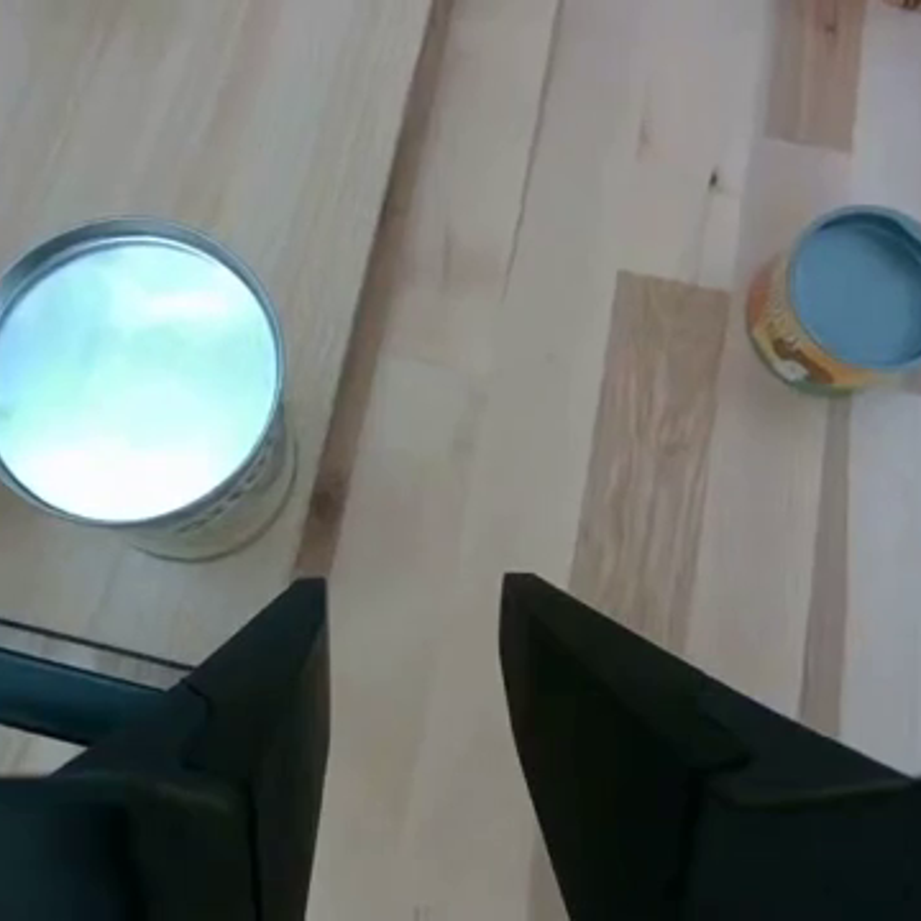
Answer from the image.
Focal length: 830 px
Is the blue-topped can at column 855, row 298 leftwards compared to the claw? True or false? False.
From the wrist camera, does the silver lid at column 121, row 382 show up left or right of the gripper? left
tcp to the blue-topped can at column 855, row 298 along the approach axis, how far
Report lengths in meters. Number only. 0.214
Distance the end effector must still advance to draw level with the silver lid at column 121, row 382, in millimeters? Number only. 75
